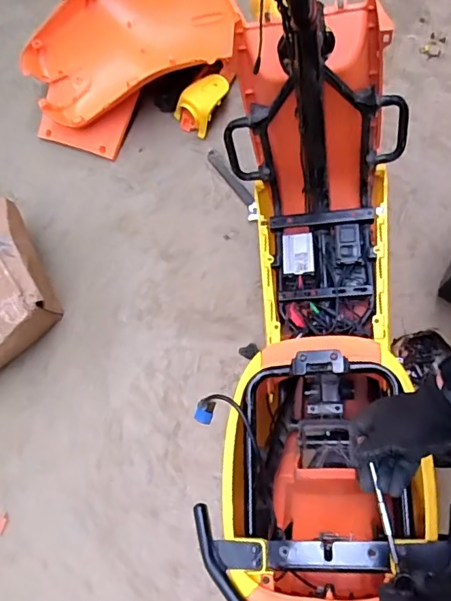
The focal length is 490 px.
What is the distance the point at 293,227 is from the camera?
111.2cm

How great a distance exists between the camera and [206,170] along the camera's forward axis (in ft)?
4.721

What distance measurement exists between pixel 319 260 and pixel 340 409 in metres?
0.342

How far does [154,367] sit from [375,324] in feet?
1.902

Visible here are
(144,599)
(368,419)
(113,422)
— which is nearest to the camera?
(368,419)

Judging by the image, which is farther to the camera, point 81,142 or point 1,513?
point 81,142

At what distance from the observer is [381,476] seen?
0.504m

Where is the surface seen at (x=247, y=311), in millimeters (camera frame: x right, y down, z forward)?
(60, 31, 1287)

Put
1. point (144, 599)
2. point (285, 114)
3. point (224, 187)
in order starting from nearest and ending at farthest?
1. point (285, 114)
2. point (144, 599)
3. point (224, 187)

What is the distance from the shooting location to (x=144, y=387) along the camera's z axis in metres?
1.258

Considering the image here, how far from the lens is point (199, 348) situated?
1.272 meters

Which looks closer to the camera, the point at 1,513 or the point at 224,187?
the point at 1,513

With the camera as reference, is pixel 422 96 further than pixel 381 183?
Yes

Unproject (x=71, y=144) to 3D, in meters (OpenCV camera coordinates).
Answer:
(-0.430, -0.436, 1.460)

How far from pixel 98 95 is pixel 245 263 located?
61.2 cm

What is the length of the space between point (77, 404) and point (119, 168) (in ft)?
2.206

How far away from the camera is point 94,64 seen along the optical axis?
1.433 meters

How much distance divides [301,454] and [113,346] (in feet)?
1.941

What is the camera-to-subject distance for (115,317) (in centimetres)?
133.6

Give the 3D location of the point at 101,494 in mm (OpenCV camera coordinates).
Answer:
(-298, 470, 1168)

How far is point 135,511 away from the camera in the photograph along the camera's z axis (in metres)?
1.139

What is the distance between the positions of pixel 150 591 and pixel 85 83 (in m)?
1.329

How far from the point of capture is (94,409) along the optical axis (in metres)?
1.249
